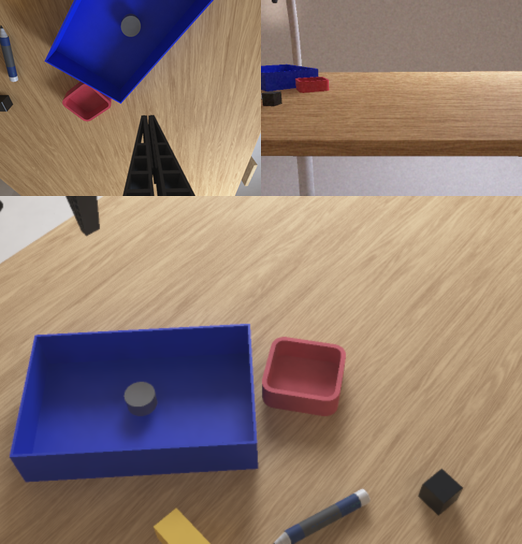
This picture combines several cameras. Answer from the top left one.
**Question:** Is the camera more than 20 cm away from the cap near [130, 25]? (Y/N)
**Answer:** Y

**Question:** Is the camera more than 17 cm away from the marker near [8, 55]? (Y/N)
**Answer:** Y

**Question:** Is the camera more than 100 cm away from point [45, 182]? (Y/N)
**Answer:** N

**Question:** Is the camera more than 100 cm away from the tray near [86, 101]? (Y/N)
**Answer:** N

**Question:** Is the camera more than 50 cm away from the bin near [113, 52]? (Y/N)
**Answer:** N

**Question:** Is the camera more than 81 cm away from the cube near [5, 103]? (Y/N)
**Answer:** N

